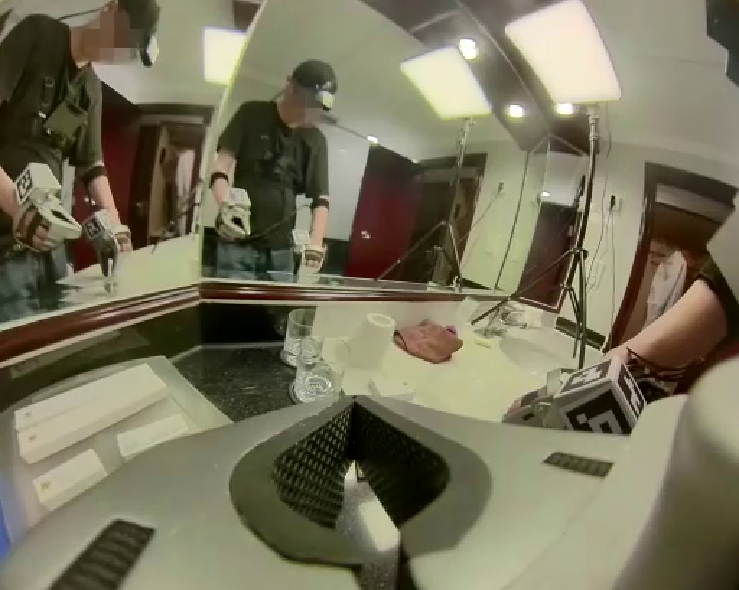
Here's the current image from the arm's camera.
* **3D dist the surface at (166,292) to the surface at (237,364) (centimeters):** 17.4
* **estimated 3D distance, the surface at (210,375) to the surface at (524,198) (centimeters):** 193.8
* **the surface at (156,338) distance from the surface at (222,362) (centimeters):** 12.2
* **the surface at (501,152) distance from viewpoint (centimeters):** 140.1
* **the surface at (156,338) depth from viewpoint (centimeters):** 24.9
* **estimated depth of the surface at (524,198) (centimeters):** 134.1
